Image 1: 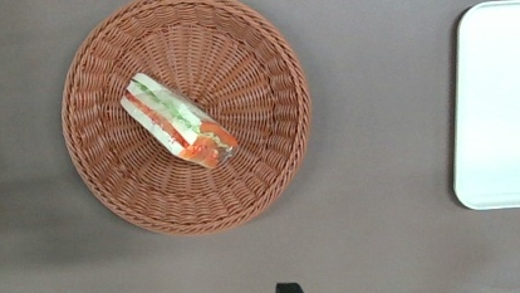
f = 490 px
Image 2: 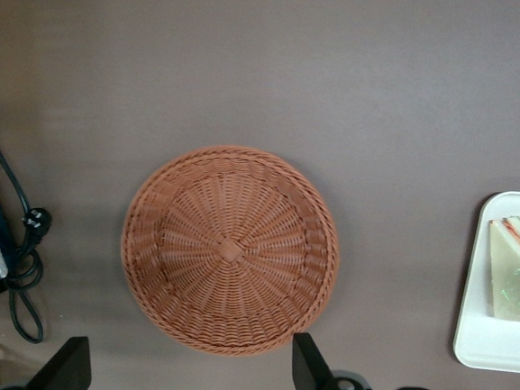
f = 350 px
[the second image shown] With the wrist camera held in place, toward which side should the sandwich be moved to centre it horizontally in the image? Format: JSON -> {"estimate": "left"}
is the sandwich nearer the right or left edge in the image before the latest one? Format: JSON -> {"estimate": "left"}
